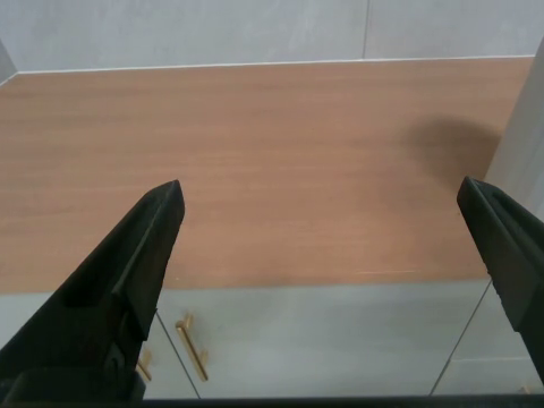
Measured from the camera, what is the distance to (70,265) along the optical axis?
1.257 feet

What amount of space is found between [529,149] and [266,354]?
386 millimetres

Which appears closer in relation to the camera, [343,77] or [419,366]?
[419,366]

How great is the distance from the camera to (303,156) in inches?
20.19

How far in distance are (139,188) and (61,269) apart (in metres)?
0.134

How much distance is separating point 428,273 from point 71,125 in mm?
585

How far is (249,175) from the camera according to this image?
48.6 cm

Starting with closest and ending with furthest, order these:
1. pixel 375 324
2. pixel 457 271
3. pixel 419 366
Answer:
pixel 457 271 → pixel 375 324 → pixel 419 366

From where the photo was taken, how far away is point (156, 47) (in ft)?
2.532

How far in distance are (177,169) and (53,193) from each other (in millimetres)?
154

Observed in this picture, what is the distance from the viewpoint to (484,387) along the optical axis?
60.1cm

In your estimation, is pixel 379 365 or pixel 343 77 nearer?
pixel 379 365

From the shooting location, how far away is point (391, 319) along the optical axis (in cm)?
42.0

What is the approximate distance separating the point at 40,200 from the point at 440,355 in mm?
573

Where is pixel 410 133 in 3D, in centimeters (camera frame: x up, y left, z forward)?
(10.9, -21.3, 54.9)

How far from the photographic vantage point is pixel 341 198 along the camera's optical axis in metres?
0.440

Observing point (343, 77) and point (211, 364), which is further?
point (343, 77)

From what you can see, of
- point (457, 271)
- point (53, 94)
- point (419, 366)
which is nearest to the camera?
point (457, 271)

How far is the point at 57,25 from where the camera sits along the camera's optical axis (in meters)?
0.748

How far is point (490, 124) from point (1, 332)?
2.338 ft

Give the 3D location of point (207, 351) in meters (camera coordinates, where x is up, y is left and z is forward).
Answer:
(-0.186, 0.080, 0.467)

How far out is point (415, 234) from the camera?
387mm

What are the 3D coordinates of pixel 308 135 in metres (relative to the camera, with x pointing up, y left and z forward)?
(0.104, -0.057, 0.556)
